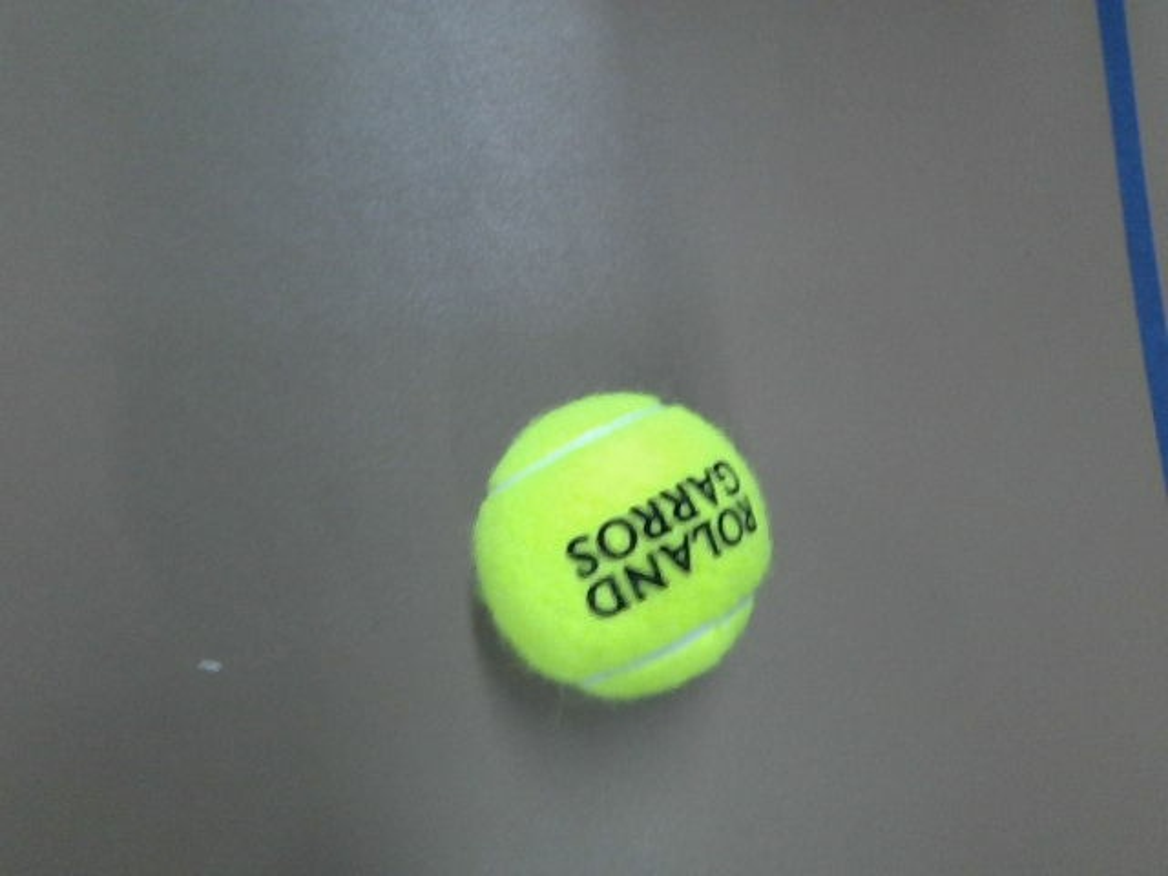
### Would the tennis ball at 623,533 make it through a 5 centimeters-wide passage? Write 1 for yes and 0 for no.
0

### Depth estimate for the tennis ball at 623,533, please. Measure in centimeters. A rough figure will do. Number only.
18

